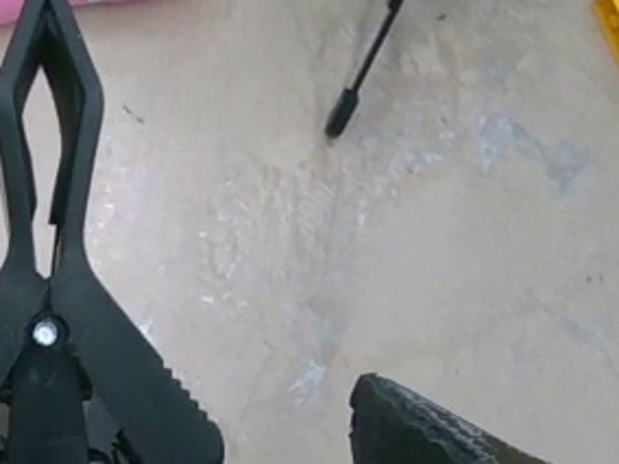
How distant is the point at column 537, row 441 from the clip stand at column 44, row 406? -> 36.1 cm.
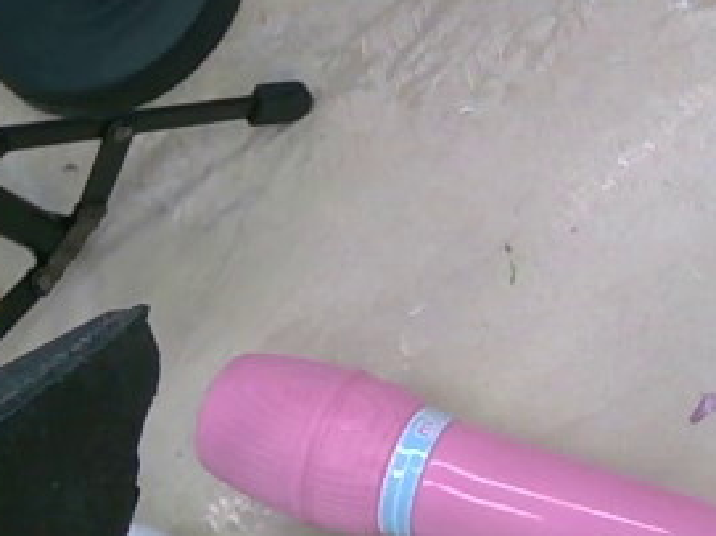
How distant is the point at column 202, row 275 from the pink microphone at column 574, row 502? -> 15.8 cm.
